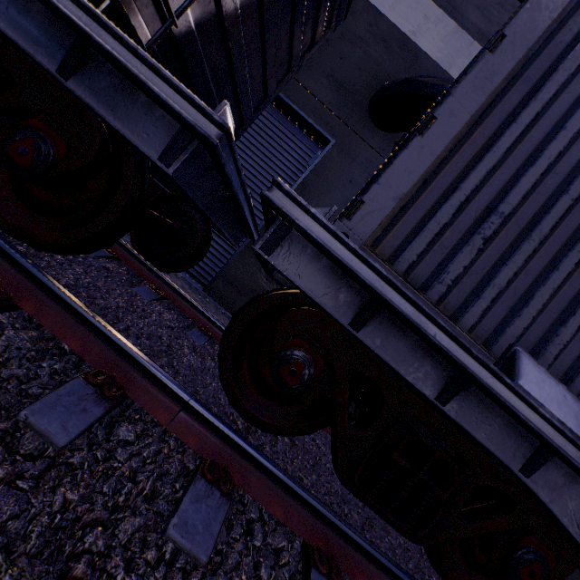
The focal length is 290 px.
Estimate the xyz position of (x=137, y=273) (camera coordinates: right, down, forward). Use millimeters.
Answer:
(-1917, -210, 3641)

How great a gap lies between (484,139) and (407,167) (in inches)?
24.0

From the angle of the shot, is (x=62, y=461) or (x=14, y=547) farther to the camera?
(x=62, y=461)

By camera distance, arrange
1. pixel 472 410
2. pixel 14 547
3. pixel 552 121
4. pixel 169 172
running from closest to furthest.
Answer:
pixel 14 547, pixel 169 172, pixel 472 410, pixel 552 121

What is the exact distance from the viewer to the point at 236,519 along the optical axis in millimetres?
1500

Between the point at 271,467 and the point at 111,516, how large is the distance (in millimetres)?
812

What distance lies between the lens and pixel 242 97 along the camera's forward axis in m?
3.70

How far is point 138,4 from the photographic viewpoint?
1957mm

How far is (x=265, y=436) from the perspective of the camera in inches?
98.3

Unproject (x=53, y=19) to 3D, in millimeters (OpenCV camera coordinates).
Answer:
(-1269, -1454, 1559)

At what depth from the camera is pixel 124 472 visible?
1303 mm

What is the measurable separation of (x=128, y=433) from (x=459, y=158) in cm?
255

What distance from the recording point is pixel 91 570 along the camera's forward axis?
3.19 feet

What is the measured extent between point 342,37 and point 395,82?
1.91 m

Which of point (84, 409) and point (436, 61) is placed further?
point (436, 61)

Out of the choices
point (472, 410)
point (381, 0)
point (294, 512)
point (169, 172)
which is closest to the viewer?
point (169, 172)

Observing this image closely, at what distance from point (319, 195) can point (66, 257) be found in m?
5.16

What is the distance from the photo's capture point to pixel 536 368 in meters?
1.83

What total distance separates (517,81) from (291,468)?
3214 mm

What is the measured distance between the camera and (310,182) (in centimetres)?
661

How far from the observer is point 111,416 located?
148cm

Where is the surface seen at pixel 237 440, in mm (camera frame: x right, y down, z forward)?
(-299, 866, 1664)
